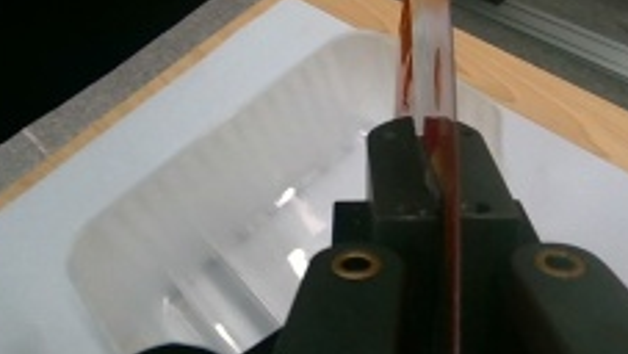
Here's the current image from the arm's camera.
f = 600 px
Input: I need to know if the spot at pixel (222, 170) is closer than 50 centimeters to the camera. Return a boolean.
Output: true
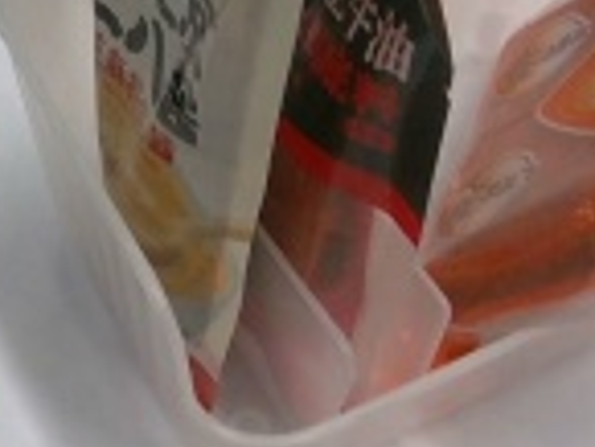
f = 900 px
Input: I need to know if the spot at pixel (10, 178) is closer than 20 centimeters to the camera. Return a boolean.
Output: false
